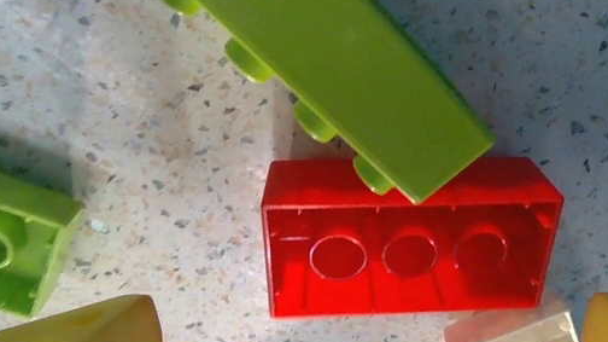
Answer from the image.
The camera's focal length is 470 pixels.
### Between the upturned red brick at [410, 235] and the long green brick at [308, 29], which has the smaller pixel column number, counting from the image's left edge: the upturned red brick at [410, 235] or the long green brick at [308, 29]?
The long green brick

### After img = np.flipud(img), which side of the upturned red brick at [410, 235] is the long green brick at [308, 29] on, left or right?
Left

### If the image were displayed upside down on a monitor, which of the upturned red brick at [410, 235] or the long green brick at [308, 29] would a viewer see further down the screen?
The long green brick

